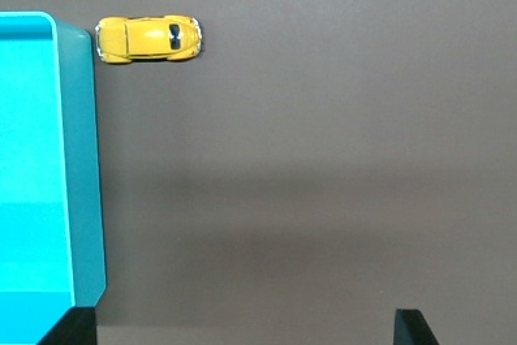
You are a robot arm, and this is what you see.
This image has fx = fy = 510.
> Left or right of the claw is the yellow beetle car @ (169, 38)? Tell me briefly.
Measured against the claw, the yellow beetle car @ (169, 38) lies left.
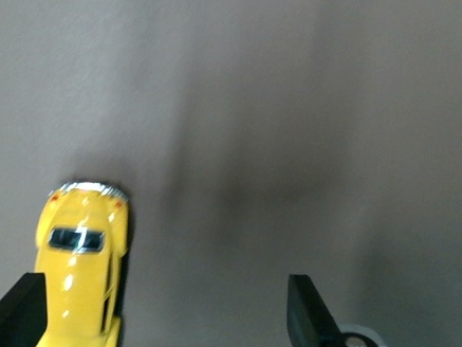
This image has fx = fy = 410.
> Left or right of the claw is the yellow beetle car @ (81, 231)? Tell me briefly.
Measured against the claw, the yellow beetle car @ (81, 231) lies left.
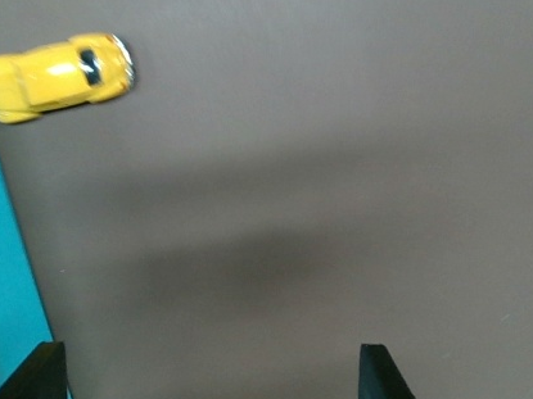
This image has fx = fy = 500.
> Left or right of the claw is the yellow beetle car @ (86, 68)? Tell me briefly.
Measured against the claw, the yellow beetle car @ (86, 68) lies left.
